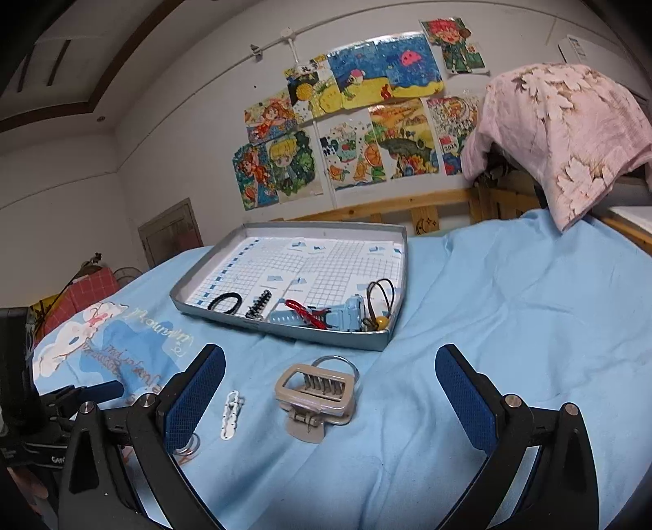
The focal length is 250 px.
Which is at a greater distance from the camera, the spot at pixel (450,98) or the spot at pixel (466,267)? Answer in a sentence.
Answer:
Of the spot at pixel (450,98) and the spot at pixel (466,267), the more distant from the viewpoint is the spot at pixel (450,98).
Which is at a greater distance from the camera, the spot at pixel (380,70) or the spot at pixel (293,188)? Answer in a sentence.
Answer:
Of the spot at pixel (380,70) and the spot at pixel (293,188), the more distant from the viewpoint is the spot at pixel (293,188).
Which is at a greater distance from the camera, the spot at pixel (276,230) or the spot at pixel (122,376)? Answer in a sentence.
Answer:
Of the spot at pixel (276,230) and the spot at pixel (122,376), the more distant from the viewpoint is the spot at pixel (276,230).
From the camera, how far is the spot at pixel (307,486)? (in cm) Answer in a sentence.
Answer:
The image puts the spot at pixel (307,486) at a depth of 11.3 cm.
